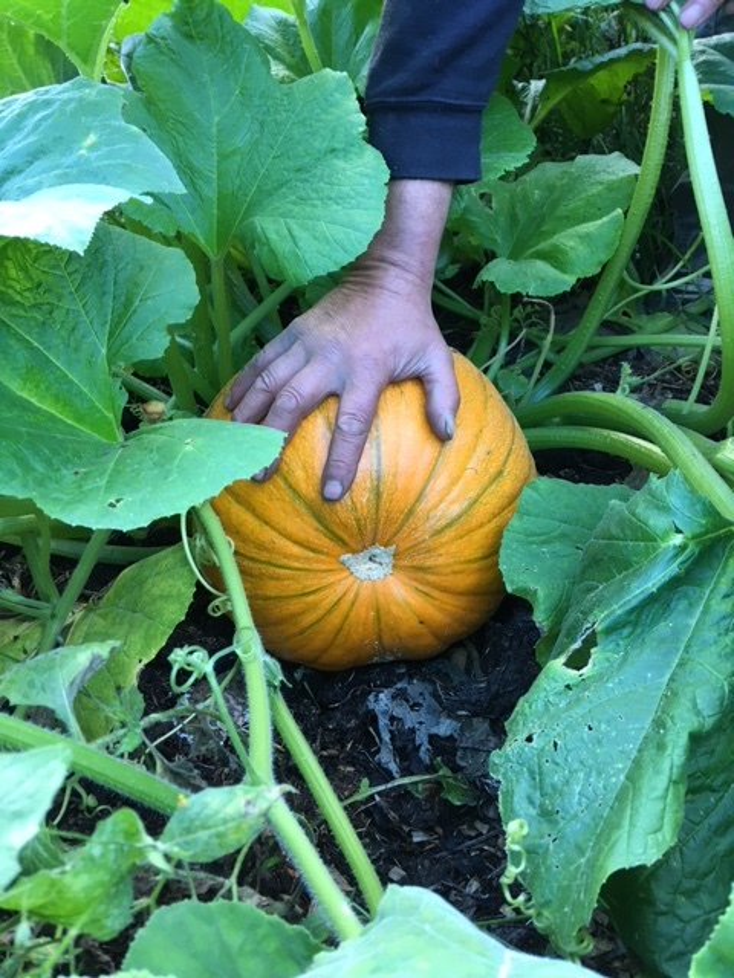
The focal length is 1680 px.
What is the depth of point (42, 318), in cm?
110.5
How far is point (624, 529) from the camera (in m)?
1.126
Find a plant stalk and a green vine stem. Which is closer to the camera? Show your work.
Plant stalk: pixel (627, 231), depth: about 139.7 cm
Green vine stem: pixel (265, 738), depth: about 96.1 cm
Depths: 96.1 < 139.7
Answer: green vine stem
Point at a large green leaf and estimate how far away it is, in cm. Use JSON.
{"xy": [132, 630], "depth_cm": 116.2}
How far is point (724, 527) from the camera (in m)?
1.096
